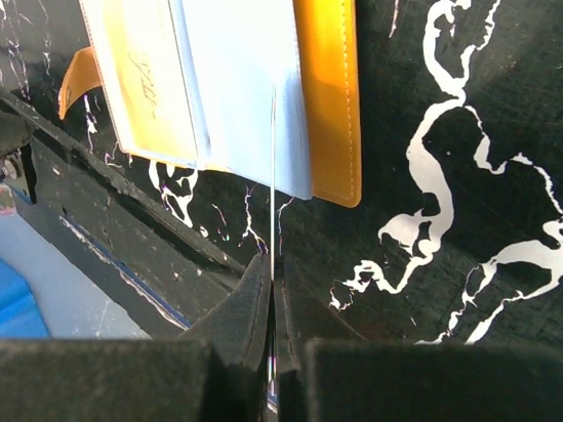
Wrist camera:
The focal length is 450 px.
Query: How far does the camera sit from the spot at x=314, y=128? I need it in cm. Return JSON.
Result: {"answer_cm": 16.7}
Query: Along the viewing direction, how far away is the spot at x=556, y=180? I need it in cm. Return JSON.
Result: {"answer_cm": 13.2}
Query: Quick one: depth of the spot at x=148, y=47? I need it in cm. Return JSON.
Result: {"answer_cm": 20.0}
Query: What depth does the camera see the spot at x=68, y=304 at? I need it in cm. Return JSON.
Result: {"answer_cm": 49.5}
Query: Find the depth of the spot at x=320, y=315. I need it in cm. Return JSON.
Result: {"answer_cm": 9.1}
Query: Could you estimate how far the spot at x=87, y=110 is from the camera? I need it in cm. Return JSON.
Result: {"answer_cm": 28.5}
